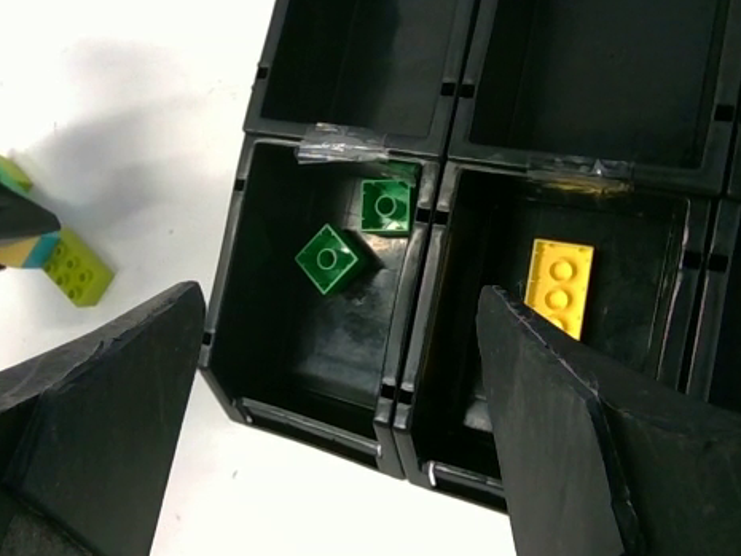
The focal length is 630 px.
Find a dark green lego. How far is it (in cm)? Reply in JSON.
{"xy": [327, 257], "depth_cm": 39.5}
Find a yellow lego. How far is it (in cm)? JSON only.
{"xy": [561, 265], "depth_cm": 34.6}
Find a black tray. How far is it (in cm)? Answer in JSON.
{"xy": [619, 2], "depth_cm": 36.5}
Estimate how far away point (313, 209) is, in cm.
41.2
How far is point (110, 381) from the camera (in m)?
0.096
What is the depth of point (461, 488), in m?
0.327
